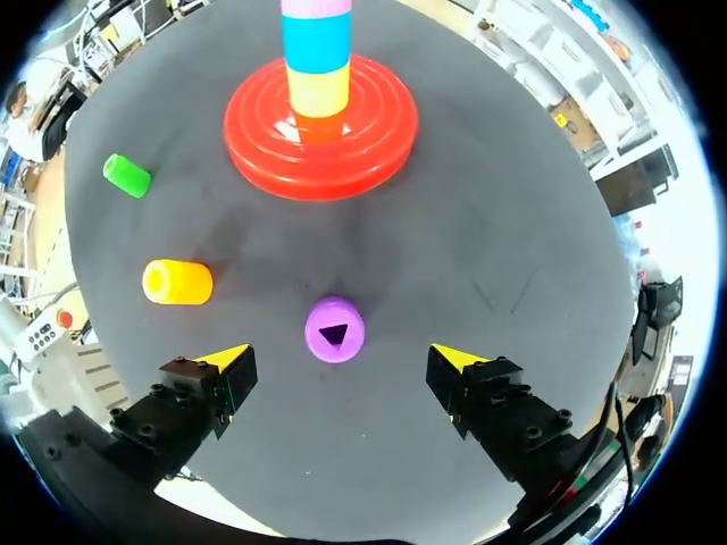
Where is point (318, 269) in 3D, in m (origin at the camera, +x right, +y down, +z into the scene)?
(-0.022, 0.003, 0.170)

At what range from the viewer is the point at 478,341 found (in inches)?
6.63

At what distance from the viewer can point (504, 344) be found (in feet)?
0.55

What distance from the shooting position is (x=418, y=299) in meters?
0.17

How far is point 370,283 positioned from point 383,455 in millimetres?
148

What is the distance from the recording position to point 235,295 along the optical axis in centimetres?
16.4

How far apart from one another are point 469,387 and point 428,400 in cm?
11.0

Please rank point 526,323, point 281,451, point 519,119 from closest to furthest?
point 281,451 → point 526,323 → point 519,119

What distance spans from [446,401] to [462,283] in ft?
0.35

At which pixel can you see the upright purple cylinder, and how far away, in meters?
(335, 330), 0.117 meters

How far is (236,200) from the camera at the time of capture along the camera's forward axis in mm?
172

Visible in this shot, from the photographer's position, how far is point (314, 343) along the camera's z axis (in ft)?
0.38

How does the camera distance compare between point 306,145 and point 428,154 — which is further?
point 428,154

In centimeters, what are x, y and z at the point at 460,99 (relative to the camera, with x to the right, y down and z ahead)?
(12.3, -18.5, 19.9)

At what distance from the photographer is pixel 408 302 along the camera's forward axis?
0.559ft

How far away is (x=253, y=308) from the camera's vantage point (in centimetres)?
16.4

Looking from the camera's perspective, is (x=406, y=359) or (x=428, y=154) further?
(x=428, y=154)

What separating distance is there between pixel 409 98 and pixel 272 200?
0.15m
